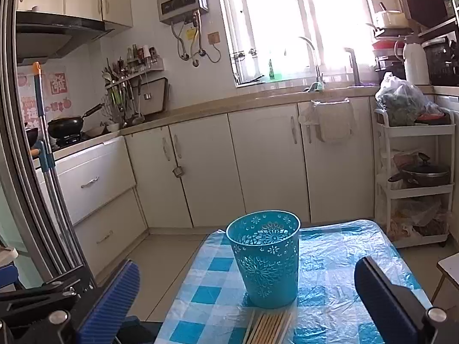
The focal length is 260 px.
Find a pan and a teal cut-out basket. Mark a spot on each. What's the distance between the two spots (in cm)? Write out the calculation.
Pan: pixel (60, 128), depth ≈ 130.0 cm
Teal cut-out basket: pixel (250, 232), depth ≈ 52.1 cm
Gap in the image plane ≈ 125.6 cm
Depth gap = 130.0 - 52.1 = 77.9 cm
Distance = sqrt(gap in the image plane^2 + depth gap^2) = sqrt(125.6^2 + 77.9^2) = 147.8 cm
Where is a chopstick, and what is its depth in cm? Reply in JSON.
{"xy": [262, 342], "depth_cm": 38.5}
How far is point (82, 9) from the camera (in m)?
1.197
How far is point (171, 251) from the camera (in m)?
1.546
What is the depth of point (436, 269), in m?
0.913
